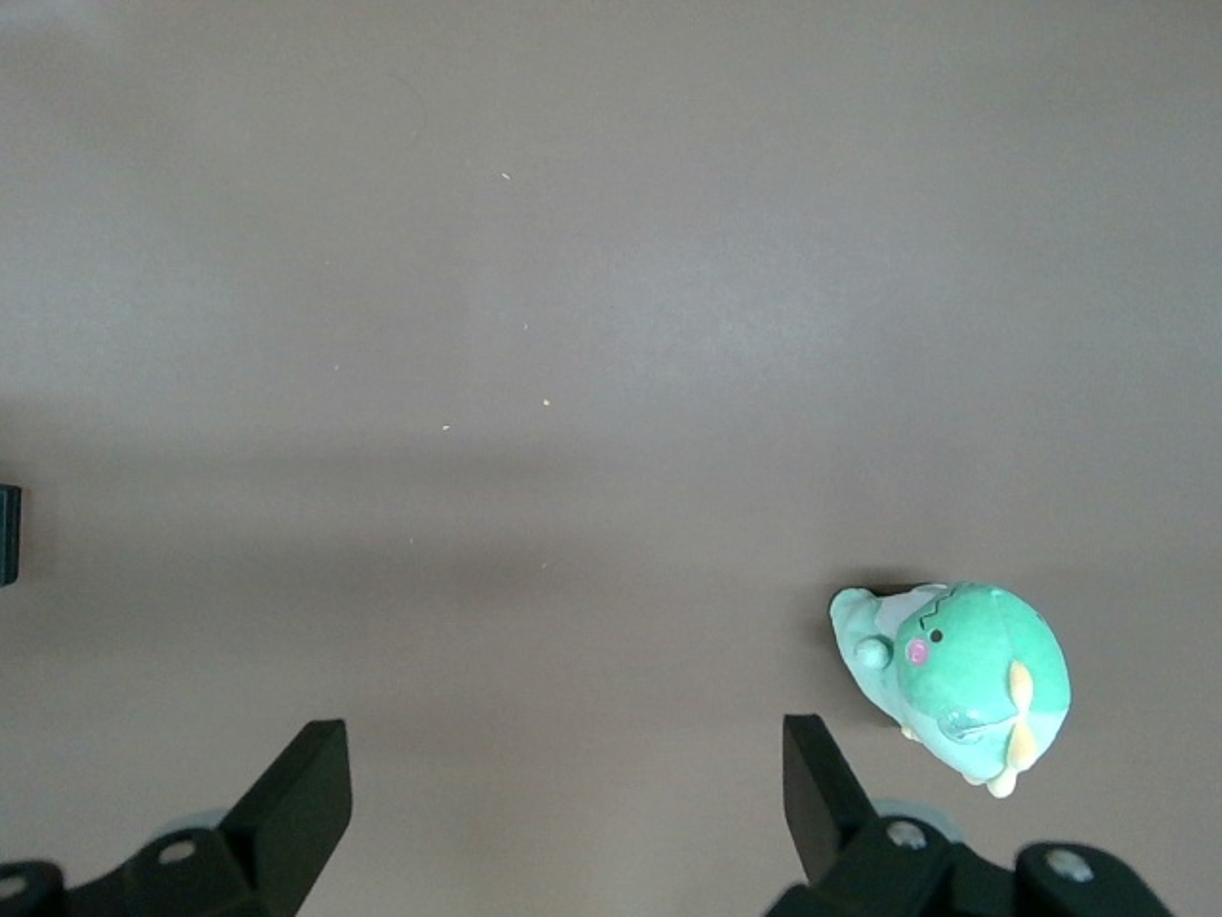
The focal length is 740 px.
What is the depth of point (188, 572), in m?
0.606
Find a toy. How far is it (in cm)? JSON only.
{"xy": [957, 660], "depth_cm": 45.4}
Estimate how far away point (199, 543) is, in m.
0.603
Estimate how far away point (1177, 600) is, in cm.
62.0
